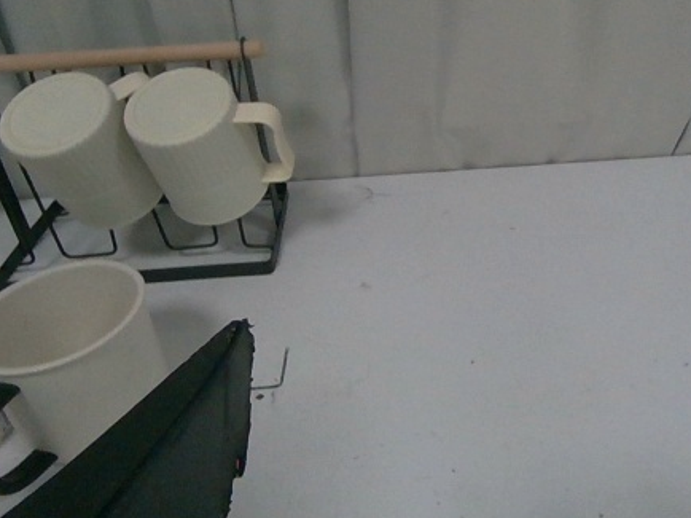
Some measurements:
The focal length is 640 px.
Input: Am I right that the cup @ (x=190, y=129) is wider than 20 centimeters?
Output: Nope
